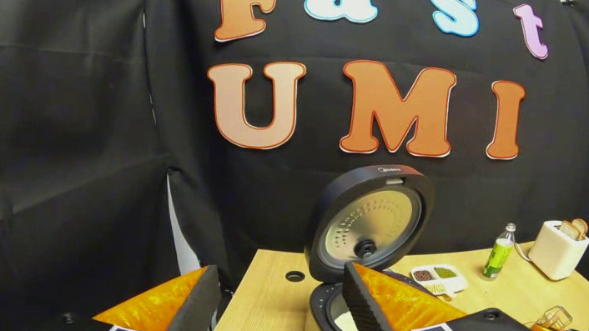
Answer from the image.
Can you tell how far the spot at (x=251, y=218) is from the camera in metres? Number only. 1.007
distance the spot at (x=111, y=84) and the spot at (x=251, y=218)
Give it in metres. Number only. 0.746
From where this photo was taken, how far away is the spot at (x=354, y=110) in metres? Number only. 0.769
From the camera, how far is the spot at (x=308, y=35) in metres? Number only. 0.739
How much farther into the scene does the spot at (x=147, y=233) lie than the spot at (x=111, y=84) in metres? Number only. 0.158
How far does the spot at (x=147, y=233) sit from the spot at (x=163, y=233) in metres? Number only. 0.106
